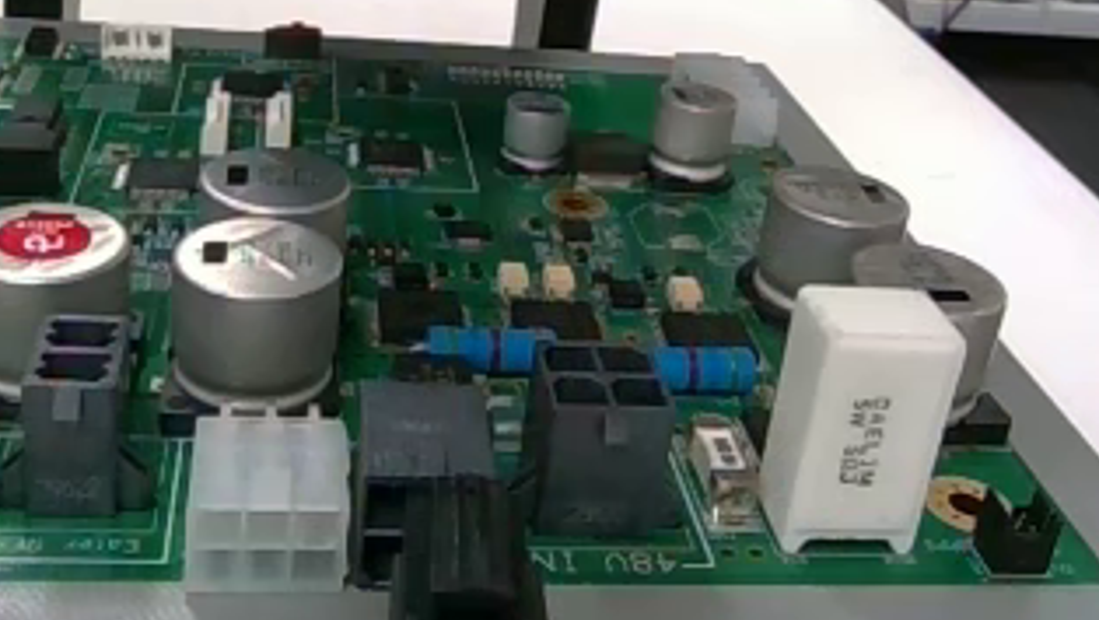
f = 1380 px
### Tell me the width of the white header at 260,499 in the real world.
1.4 centimetres

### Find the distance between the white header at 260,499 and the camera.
12.2 centimetres

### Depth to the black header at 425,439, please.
13.1 centimetres

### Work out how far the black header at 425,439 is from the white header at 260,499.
1.7 centimetres

